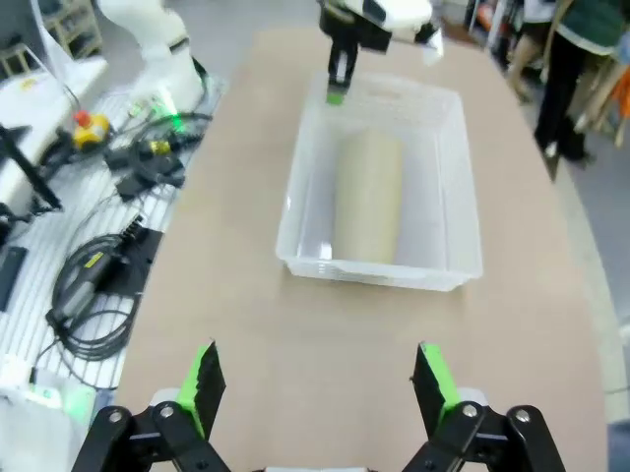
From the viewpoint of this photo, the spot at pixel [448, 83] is 26 inches away.
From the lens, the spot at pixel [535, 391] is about 13 inches away.
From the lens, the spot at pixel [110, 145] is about 28 inches away.
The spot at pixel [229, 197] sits 19 inches from the camera.
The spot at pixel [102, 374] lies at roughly 19 inches from the camera.
